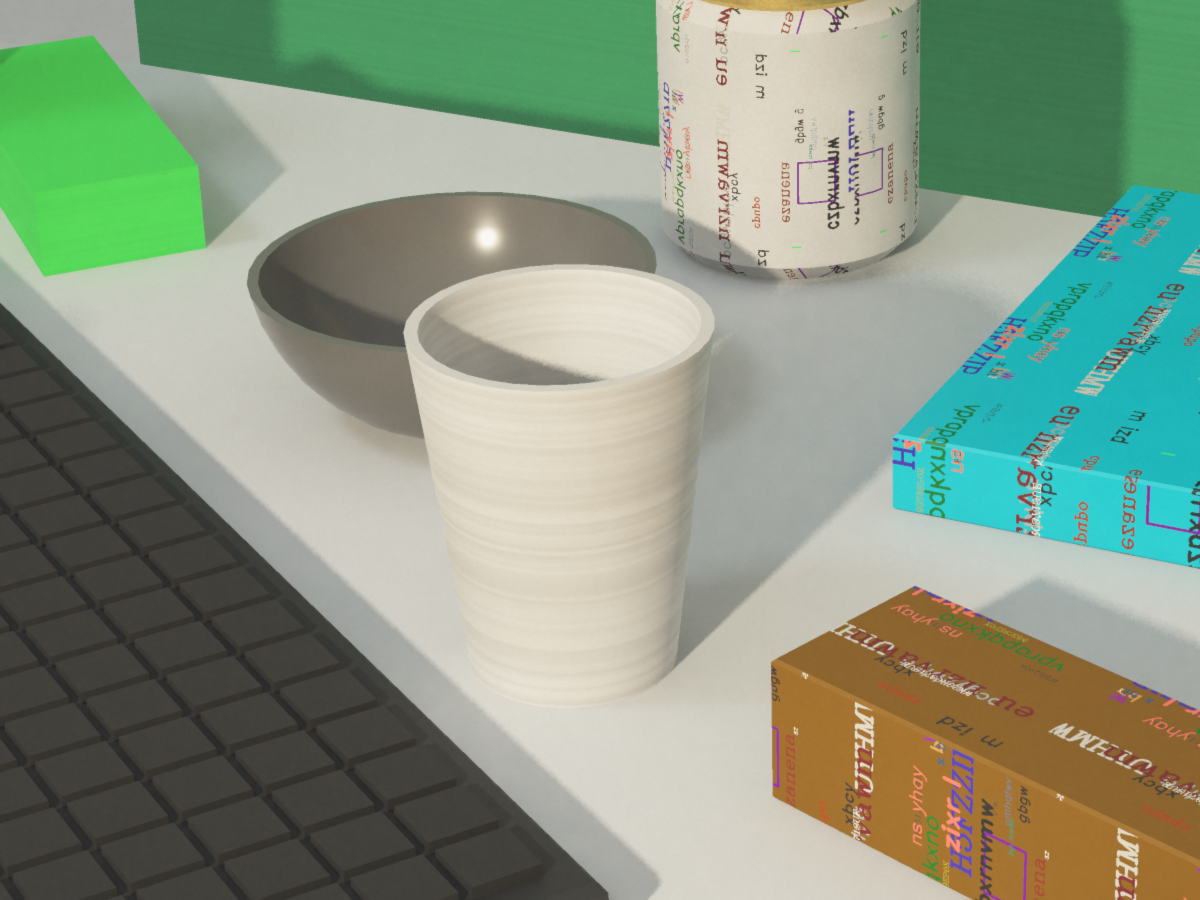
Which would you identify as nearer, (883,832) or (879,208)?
(883,832)

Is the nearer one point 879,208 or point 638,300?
point 638,300

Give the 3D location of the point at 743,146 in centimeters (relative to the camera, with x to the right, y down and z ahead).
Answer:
(4.1, -8.7, 92.0)

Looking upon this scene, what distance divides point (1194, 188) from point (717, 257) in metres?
0.289

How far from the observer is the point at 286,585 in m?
0.753

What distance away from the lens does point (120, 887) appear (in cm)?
64.1

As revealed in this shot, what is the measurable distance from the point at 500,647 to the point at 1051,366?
0.189 meters

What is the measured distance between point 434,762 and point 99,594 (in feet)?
0.372

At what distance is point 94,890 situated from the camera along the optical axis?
63.5 cm

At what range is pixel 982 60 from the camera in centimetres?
118.2

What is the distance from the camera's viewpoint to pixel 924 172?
1.213 m

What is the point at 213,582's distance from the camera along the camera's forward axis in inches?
29.50

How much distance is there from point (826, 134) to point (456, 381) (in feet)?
0.853

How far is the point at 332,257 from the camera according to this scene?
89.1cm

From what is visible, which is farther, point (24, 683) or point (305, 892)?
point (24, 683)

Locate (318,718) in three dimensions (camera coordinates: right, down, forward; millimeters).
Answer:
(-61, 58, 693)

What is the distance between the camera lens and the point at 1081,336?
84.7cm

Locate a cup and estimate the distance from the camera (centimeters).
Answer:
[565,470], 69.0 centimeters
